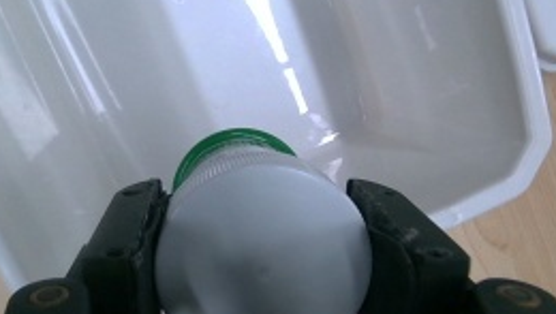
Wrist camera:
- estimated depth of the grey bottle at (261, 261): 7.9 centimetres
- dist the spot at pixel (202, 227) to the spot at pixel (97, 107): 20.1 centimetres
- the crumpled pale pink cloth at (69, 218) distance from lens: Can't see any crumpled pale pink cloth
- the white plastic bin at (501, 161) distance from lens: 17.2 centimetres
